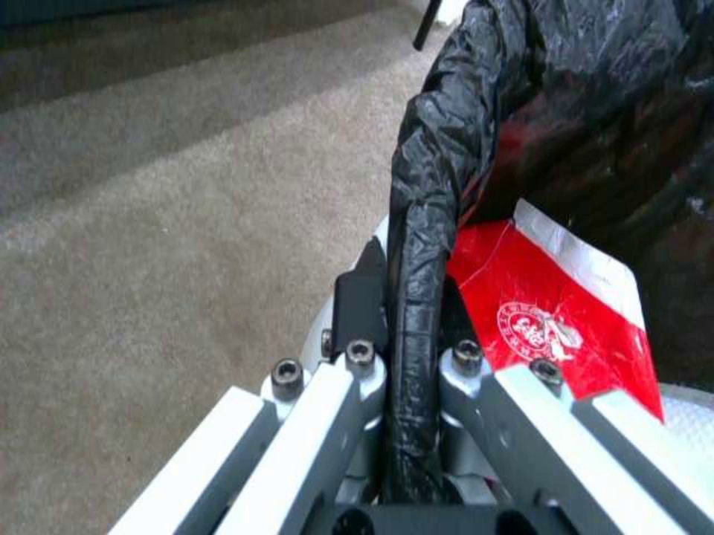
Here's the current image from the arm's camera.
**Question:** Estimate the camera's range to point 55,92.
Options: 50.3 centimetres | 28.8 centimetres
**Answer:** 50.3 centimetres

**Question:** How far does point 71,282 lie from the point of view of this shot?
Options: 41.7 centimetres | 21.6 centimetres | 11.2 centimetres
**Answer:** 41.7 centimetres

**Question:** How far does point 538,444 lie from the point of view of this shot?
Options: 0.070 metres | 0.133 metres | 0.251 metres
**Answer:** 0.070 metres

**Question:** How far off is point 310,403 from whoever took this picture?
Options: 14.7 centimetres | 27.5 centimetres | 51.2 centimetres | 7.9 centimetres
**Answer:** 7.9 centimetres

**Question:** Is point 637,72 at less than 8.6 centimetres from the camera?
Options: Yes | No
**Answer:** No

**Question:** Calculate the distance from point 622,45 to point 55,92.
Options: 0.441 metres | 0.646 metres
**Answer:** 0.646 metres

